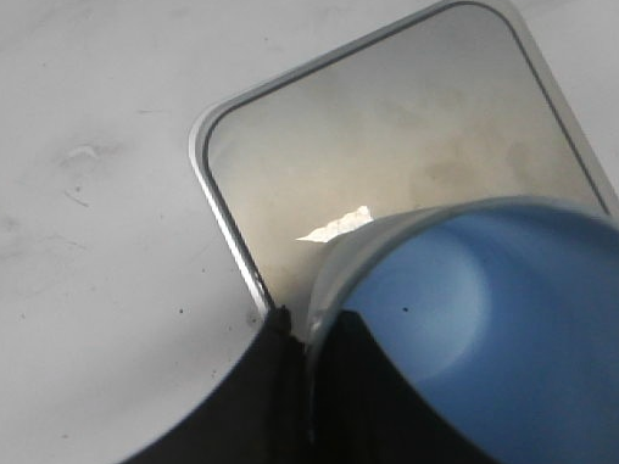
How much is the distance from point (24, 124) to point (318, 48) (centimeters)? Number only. 13.3
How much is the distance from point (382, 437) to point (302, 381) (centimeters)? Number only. 2.8
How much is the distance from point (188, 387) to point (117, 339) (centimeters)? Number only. 3.7
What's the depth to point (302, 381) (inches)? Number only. 4.0
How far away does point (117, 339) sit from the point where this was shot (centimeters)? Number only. 25.8
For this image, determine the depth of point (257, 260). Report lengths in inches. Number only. 8.8
